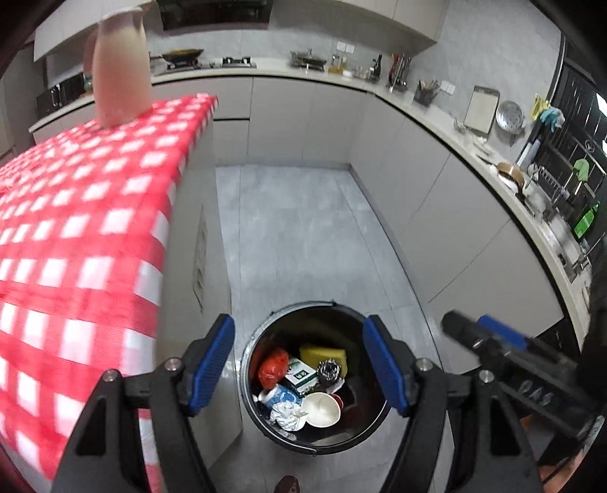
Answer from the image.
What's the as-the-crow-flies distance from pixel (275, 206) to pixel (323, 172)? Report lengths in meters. approx 0.64 m
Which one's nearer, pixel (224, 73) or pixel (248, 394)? Pixel (248, 394) is closer.
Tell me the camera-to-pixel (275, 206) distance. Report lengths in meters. Close to 1.54 m.
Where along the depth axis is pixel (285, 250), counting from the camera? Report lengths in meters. I'd say 1.32 m.
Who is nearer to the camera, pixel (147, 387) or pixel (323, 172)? Pixel (147, 387) is nearer.
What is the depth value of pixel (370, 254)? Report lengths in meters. Somewhere near 1.40 m.
